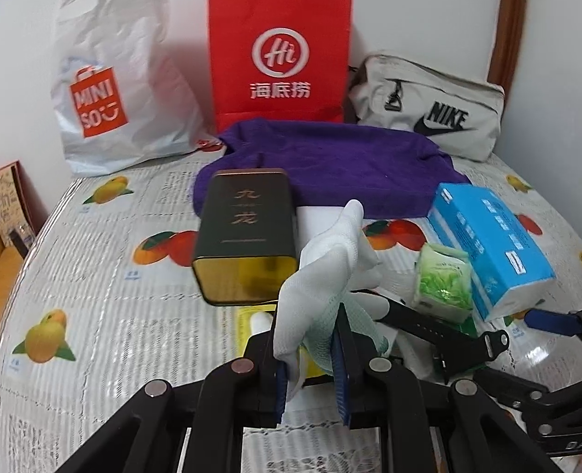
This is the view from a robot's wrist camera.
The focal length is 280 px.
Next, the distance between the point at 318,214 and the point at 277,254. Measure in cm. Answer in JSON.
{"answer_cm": 9.6}
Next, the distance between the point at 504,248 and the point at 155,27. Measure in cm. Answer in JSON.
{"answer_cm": 48.2}
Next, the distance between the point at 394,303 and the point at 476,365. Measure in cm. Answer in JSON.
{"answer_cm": 9.5}
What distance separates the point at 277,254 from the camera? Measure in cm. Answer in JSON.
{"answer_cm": 19.6}
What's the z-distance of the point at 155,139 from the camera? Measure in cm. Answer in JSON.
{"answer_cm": 37.2}
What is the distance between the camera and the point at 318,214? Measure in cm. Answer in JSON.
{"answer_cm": 27.8}
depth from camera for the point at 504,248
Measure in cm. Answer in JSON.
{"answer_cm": 21.0}
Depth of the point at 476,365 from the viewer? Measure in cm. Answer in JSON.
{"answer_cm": 17.5}
